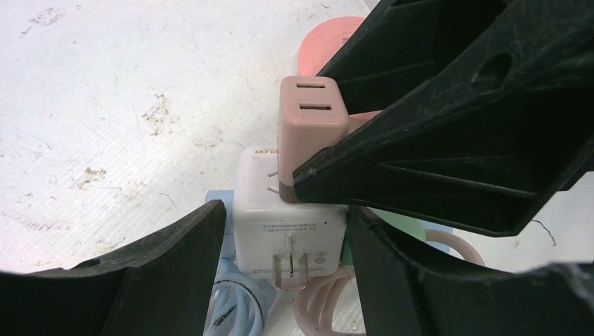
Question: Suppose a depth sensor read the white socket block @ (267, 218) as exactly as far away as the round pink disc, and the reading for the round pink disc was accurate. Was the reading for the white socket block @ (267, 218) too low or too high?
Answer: Too high.

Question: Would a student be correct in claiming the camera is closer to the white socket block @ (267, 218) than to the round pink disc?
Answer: Yes.

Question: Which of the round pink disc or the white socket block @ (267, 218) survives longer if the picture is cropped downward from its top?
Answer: The white socket block.

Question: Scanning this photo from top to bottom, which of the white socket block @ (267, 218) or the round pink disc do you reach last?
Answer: The white socket block.

